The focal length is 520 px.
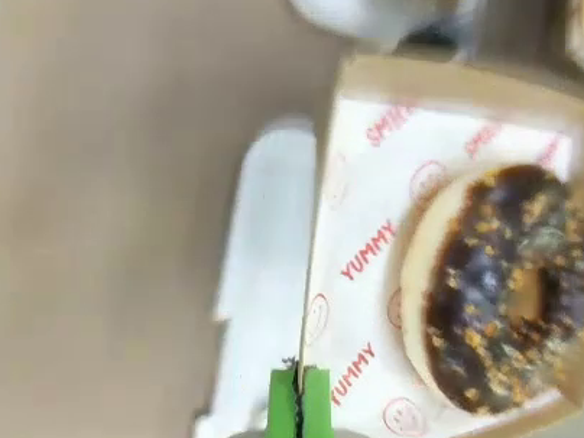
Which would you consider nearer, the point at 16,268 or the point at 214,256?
the point at 16,268

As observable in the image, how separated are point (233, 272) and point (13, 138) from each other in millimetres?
229

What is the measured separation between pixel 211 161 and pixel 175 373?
20.5cm

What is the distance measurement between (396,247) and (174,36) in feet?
1.141

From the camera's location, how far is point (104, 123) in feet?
1.408

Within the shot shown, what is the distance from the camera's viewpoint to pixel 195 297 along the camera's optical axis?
1.566ft

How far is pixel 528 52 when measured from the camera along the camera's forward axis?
59.0 centimetres

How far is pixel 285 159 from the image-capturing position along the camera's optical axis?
0.480 metres

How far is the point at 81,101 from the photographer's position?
419 mm

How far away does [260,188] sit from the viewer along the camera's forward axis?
1.535 ft

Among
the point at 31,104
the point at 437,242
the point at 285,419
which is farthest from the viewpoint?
the point at 31,104

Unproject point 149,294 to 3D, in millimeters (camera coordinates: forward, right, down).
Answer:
(460, -130, 67)

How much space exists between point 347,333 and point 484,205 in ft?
0.211

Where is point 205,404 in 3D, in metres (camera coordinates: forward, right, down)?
(0.492, -0.086, 0.183)

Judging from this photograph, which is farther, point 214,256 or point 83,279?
point 214,256

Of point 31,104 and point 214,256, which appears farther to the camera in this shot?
point 214,256

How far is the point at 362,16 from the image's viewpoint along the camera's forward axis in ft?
1.600

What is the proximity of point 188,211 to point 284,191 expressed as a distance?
9.1 cm

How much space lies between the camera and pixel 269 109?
0.486 m

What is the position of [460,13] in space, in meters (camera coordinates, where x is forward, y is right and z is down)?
(0.551, 0.193, -0.239)

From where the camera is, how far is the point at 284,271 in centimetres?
50.2

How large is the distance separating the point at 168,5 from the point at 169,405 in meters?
0.379

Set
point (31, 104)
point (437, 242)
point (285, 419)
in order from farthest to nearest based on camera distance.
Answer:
point (31, 104) → point (437, 242) → point (285, 419)
